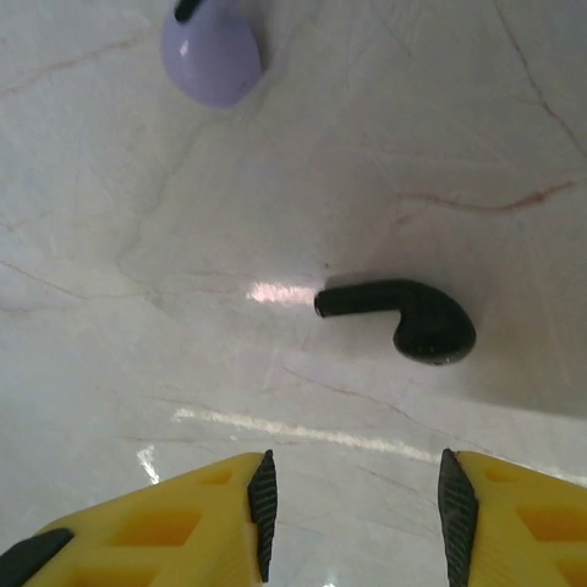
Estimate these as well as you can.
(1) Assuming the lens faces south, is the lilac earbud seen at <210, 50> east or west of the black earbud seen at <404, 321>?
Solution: east
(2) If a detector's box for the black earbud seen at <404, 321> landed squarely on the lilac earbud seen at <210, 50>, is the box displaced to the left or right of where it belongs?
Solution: left
